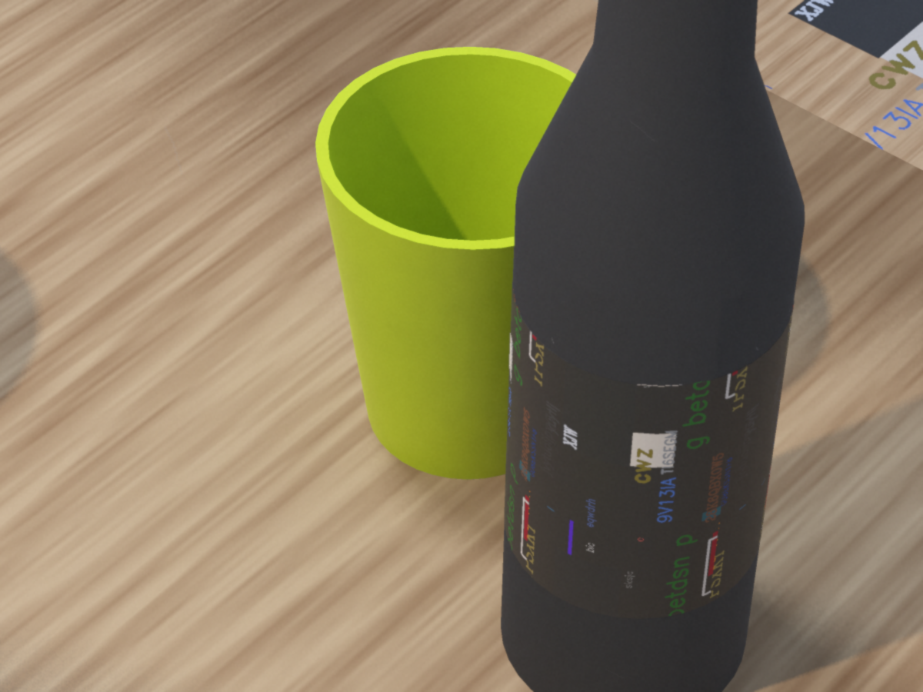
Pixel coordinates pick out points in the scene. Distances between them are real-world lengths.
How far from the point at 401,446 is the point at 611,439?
0.13 meters

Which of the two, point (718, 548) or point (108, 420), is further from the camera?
point (108, 420)

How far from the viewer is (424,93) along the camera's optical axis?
657 mm

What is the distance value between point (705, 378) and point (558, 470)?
4.5cm

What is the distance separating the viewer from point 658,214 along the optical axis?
0.51 metres

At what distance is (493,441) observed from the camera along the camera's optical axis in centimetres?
66.2

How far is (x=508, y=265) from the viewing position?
1.994ft

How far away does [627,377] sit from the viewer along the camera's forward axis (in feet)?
1.76

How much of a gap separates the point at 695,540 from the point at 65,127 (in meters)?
0.28

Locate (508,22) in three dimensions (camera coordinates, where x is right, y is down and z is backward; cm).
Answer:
(1.5, -10.0, -81.0)

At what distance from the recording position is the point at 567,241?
524 mm

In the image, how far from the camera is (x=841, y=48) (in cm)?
193.3

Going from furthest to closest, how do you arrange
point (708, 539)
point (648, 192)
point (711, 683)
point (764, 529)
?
point (764, 529) → point (711, 683) → point (708, 539) → point (648, 192)

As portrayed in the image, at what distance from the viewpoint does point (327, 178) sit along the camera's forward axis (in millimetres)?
619

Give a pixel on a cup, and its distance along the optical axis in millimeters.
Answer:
(428, 292), 616 millimeters

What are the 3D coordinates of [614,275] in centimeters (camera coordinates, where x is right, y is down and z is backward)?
(3.0, -1.4, -52.1)

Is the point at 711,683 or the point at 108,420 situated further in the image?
the point at 108,420

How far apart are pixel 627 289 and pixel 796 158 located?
257 mm
